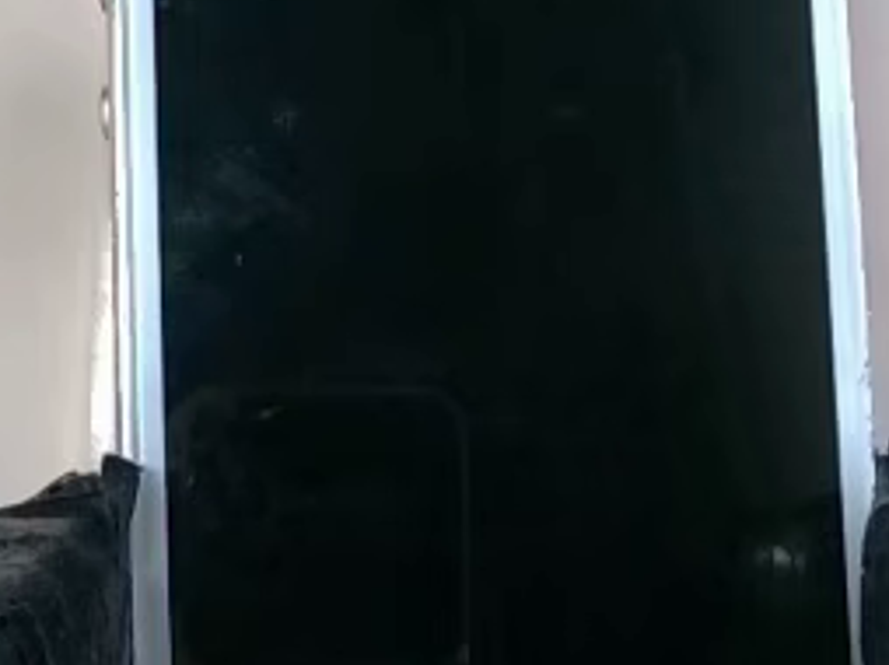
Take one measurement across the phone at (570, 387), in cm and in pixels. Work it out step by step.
Physical size ≈ 5.4 cm
Endpoints: (115, 408), (867, 374)
Size in the image = sqrt((867 - 115)^2 + (408 - 374)^2) = 753 px
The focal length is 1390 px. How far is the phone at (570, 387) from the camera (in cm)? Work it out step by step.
Distance from the camera = focal length * physical size / size in the image = 1390 * 5.4 / 753 = 10.0 cm
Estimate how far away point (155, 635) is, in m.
0.096
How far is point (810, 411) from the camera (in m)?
0.099
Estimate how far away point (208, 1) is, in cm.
10.1
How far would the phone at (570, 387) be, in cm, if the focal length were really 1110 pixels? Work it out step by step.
Distance from the camera = focal length * physical size / size in the image = 1110 * 5.4 / 753 = 8.0 cm
